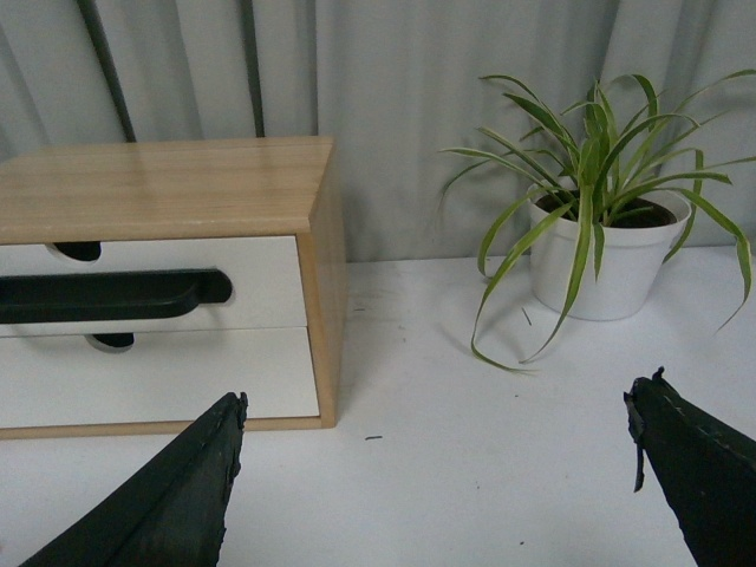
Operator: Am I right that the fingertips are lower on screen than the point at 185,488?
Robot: Nope.
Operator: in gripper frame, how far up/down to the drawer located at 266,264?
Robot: 3.4 inches down.
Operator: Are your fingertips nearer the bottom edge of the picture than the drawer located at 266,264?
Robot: Yep.
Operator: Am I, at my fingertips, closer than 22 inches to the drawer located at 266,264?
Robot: Yep.
